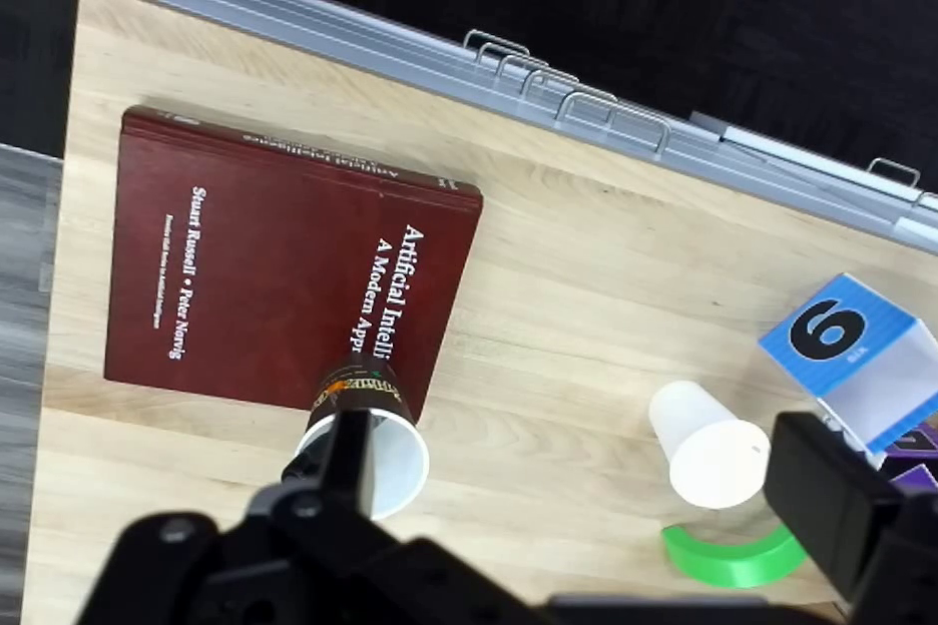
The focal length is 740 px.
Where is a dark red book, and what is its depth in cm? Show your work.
Pixel: (295, 243)
Edge pixels: (113, 240), (448, 316)
Size in the image = √((448 − 113)² + (316 − 240)²) = 344 px
Actual size ≈ 23.8 cm
Distance = focal length × actual size / size in the image = 740 × 23.8 / 344 = 51.2 cm
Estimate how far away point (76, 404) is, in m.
0.596
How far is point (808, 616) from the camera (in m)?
0.095
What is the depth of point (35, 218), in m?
1.352
